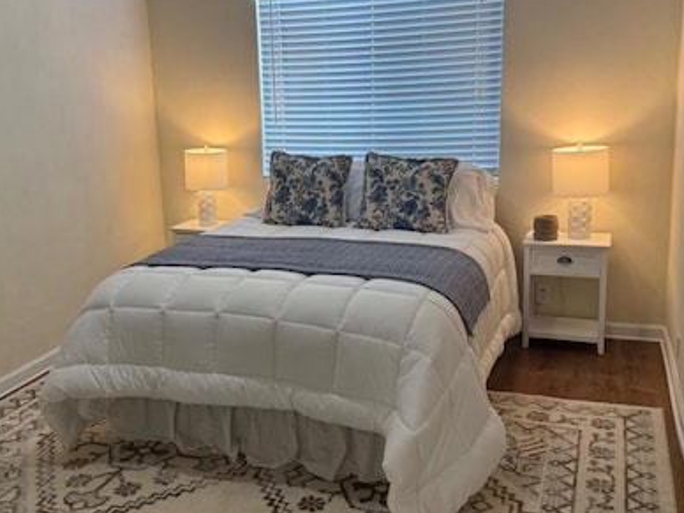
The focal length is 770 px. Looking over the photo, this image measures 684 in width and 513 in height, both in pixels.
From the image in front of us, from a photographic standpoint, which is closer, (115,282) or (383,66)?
(115,282)

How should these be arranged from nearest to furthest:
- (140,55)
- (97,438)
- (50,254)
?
1. (97,438)
2. (50,254)
3. (140,55)

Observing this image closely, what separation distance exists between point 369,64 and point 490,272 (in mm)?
1635

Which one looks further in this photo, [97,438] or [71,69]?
[71,69]

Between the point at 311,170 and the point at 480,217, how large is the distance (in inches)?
37.9

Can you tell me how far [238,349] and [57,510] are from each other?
87 cm

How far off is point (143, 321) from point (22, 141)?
1.52 m

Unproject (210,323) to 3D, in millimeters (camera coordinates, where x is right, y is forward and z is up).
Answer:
(-505, 2912, -257)

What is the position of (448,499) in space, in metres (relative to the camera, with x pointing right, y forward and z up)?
(0.35, 2.58, -0.80)

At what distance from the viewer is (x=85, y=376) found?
2994 millimetres

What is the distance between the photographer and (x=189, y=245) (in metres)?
3.67

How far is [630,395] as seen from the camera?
12.1 ft

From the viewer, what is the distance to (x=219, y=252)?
3505mm

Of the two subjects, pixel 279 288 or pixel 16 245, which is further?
pixel 16 245

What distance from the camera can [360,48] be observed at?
465cm

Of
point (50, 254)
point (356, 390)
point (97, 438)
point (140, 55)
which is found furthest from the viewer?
point (140, 55)

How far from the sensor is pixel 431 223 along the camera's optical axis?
4017 mm

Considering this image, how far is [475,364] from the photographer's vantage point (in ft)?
9.70

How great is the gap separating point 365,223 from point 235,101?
1.41 metres

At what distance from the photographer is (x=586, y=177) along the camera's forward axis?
160 inches

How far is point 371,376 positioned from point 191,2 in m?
3.16

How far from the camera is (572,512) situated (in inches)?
106

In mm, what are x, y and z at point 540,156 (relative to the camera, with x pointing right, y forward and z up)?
(1103, 4408, 565)
